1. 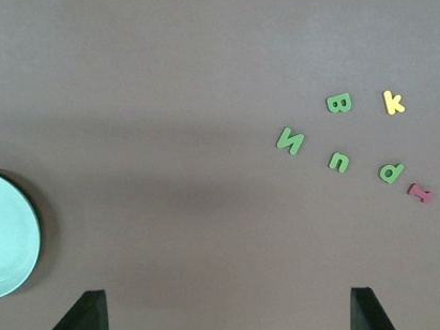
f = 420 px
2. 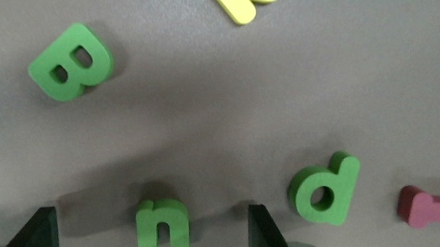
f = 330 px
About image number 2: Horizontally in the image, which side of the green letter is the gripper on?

right

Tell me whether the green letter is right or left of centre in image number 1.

right

